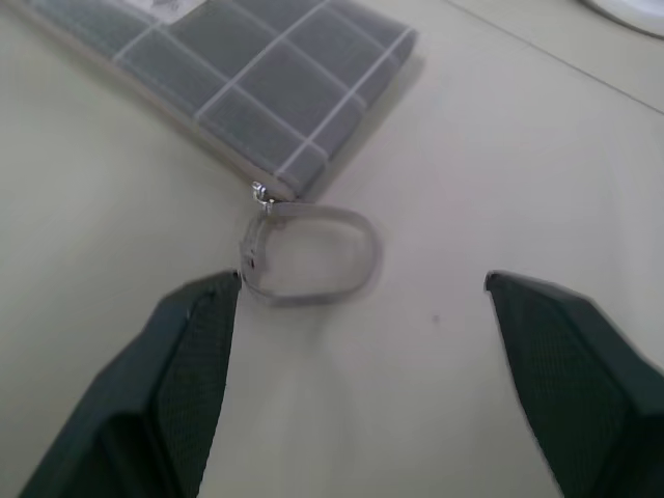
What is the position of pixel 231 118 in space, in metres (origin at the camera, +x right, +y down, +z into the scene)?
(-0.036, -0.049, 0.153)

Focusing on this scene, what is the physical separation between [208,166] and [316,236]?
5.2cm

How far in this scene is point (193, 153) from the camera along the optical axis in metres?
0.164

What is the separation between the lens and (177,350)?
0.063 meters

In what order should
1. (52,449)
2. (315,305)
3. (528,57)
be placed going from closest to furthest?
(52,449) → (315,305) → (528,57)

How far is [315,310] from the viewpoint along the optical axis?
144 millimetres

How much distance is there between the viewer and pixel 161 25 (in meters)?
0.165

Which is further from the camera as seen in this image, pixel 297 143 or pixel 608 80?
pixel 608 80

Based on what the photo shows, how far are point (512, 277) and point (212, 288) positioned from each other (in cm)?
6.5

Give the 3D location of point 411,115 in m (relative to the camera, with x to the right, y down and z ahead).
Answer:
(0.040, -0.064, 0.195)

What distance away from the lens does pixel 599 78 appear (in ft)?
0.797

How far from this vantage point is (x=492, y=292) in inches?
3.97

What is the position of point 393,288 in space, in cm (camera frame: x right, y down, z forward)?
(2.4, 1.4, 15.0)

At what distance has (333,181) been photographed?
0.554ft

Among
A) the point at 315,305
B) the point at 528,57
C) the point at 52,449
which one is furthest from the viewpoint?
the point at 528,57

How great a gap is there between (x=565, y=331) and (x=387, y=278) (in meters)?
0.086

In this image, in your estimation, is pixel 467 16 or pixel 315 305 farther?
pixel 467 16

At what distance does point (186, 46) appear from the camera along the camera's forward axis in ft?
0.536

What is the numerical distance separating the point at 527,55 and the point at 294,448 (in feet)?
0.804

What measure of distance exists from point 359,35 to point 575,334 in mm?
172

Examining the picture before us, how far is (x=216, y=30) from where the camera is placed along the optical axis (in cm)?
17.1

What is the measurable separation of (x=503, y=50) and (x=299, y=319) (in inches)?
7.97

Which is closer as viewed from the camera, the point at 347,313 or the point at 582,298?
the point at 582,298
